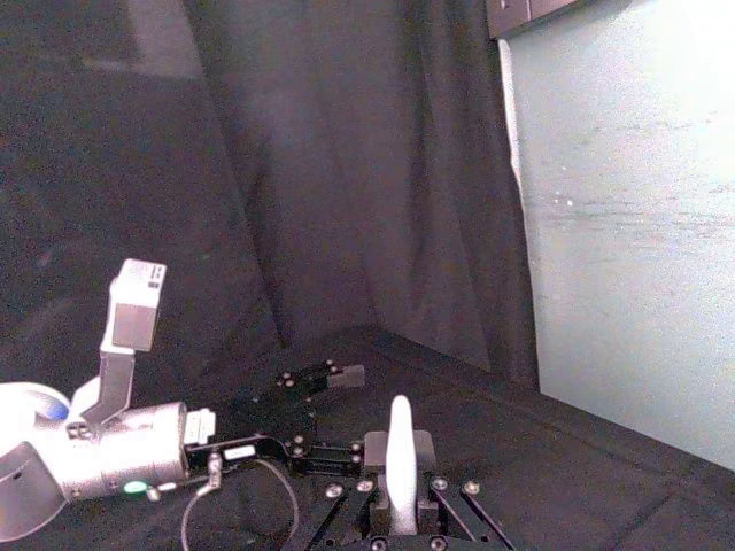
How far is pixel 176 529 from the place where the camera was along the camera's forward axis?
1.362ft

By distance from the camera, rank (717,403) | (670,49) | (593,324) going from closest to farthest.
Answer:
(670,49), (717,403), (593,324)

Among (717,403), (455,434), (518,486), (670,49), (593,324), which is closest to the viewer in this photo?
(518,486)

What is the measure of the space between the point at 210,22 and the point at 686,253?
77.1cm

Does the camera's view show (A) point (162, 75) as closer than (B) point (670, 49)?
No

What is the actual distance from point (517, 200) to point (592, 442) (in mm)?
500

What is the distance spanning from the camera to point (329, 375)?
1.321 ft

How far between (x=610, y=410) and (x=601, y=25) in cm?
63.5

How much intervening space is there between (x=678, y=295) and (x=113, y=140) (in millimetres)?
857

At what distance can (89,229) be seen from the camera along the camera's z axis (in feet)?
2.163

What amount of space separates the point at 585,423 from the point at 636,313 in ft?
1.114

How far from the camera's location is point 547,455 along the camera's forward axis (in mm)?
435

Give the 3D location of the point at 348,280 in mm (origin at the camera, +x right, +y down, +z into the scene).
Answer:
(-34, 8, 862)

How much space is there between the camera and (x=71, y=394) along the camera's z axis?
69.8 centimetres

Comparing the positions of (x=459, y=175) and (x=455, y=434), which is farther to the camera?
(x=459, y=175)

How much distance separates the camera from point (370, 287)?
34.58 inches

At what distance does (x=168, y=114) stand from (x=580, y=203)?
67.1 centimetres

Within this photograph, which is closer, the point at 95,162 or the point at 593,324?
the point at 95,162

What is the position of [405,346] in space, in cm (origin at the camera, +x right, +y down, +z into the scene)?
(6.5, 11.5, 75.1)

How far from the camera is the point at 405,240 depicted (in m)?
0.859

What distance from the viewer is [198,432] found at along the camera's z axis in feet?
1.110

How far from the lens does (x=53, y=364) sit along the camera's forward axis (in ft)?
2.235

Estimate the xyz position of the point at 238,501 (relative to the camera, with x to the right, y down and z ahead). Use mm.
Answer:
(-125, 219, 438)
